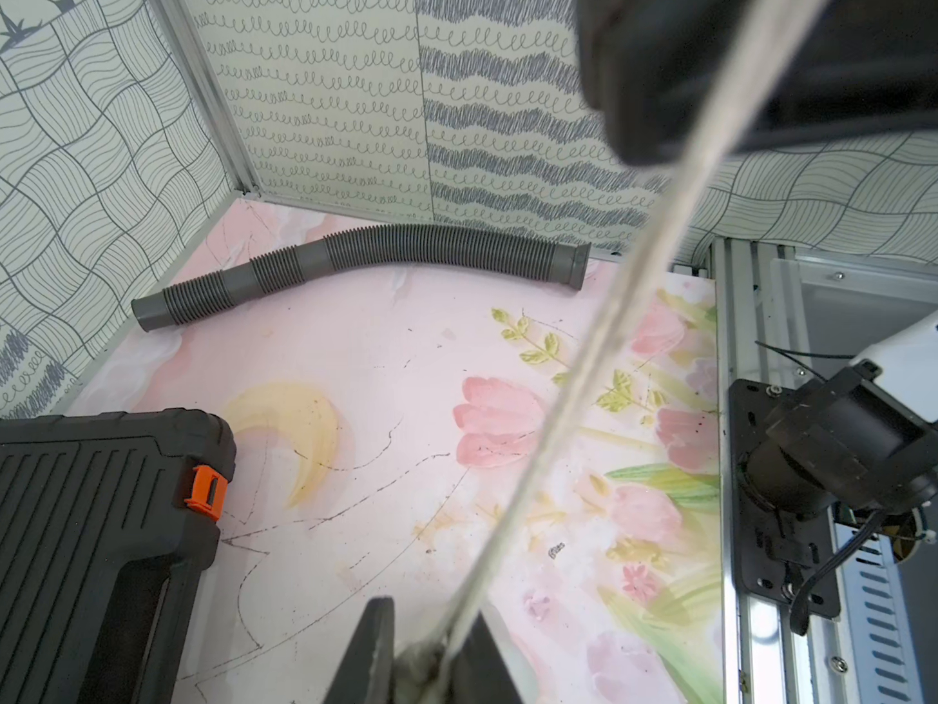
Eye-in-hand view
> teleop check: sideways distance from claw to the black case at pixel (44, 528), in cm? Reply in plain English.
To line the gripper up with the black case at pixel (44, 528), it needs to move 31.4 centimeters to the left.
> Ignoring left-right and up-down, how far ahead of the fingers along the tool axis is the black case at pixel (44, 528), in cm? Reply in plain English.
For the fingertips to be even with the black case at pixel (44, 528), the arm must advance 20.7 centimeters.
